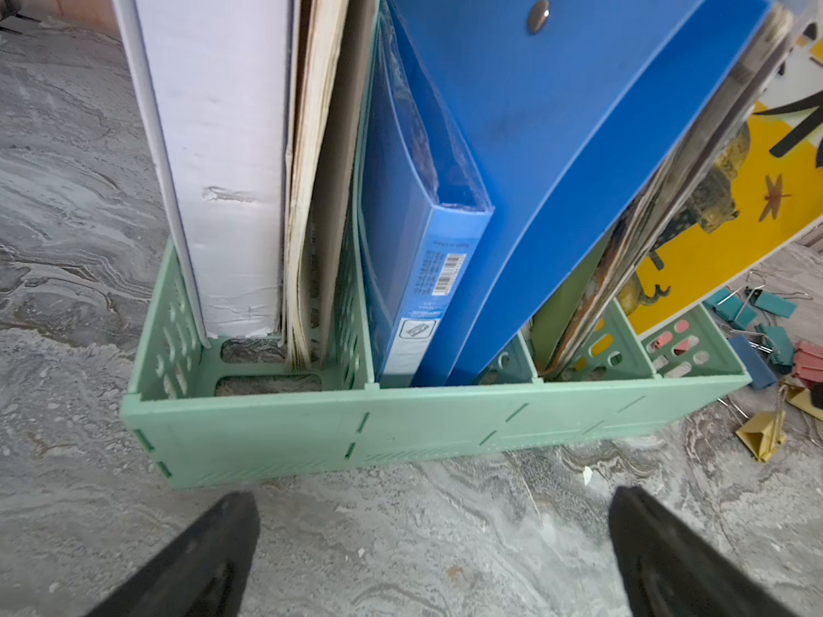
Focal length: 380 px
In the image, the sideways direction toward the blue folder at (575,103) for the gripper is right.
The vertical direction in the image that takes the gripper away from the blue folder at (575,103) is down.
